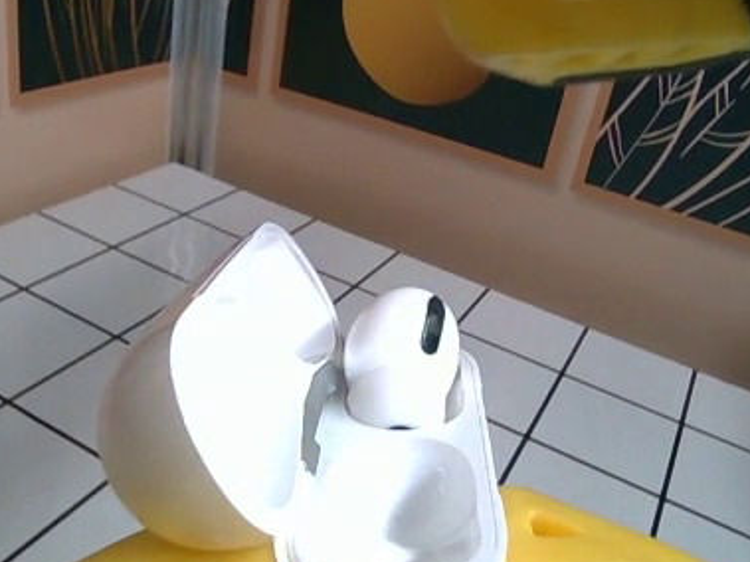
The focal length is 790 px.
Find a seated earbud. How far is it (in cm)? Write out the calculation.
Position in the image: (402, 345)
Edges: (343, 359), (458, 359)
Size in the image = 458 - 343 = 115 px
True size ≈ 1.5 cm
Distance = focal length * true size / size in the image = 790 * 1.5 / 115 = 10.3 cm
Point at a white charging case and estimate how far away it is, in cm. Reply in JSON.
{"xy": [230, 440], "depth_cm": 6.9}
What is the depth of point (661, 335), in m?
0.768
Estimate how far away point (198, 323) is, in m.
0.074
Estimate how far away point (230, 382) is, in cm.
7.5
